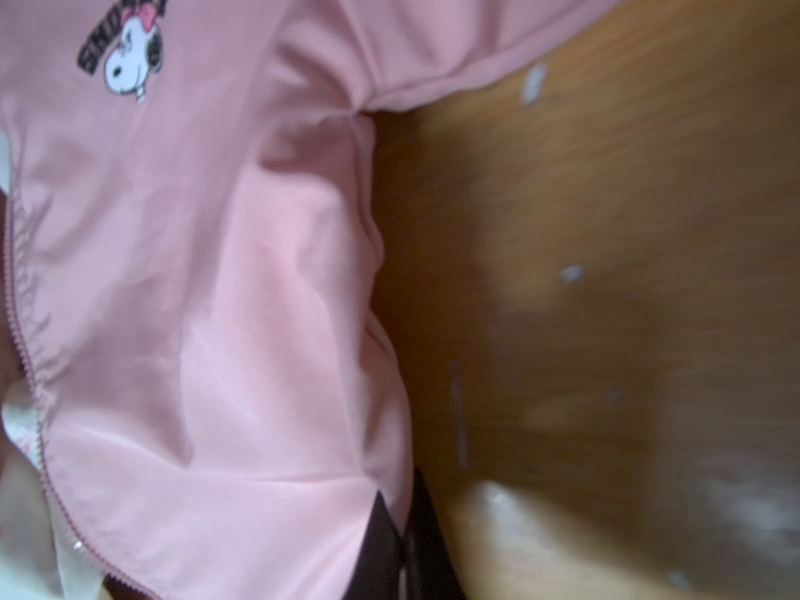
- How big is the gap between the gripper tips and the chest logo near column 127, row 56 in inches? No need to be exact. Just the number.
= 7
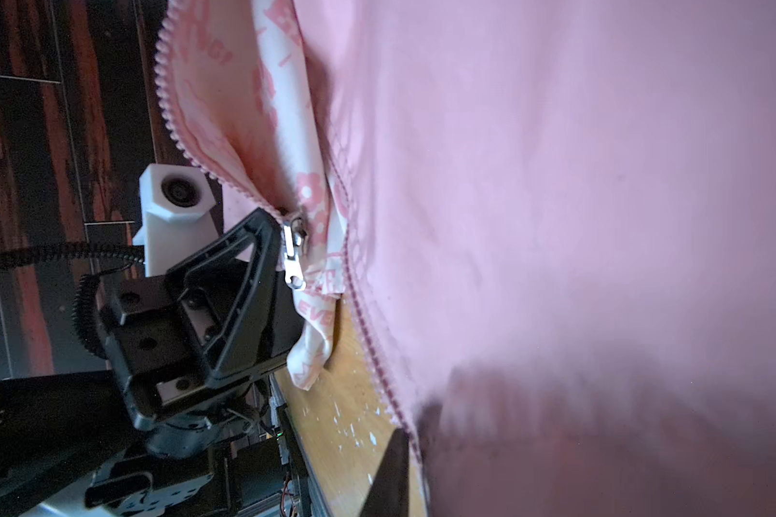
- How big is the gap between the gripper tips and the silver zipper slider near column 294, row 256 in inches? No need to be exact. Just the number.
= 4
